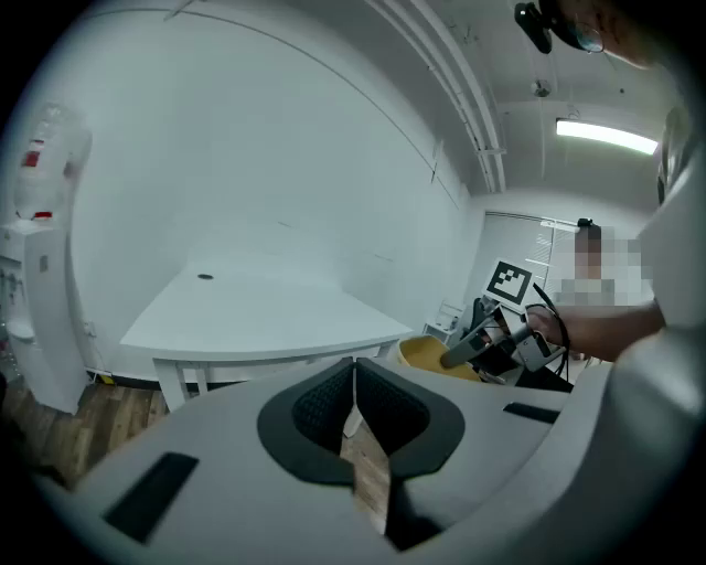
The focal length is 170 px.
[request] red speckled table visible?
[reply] No
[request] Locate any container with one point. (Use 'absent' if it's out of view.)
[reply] 432,356
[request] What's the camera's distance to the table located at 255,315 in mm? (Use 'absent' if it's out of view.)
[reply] 540 mm
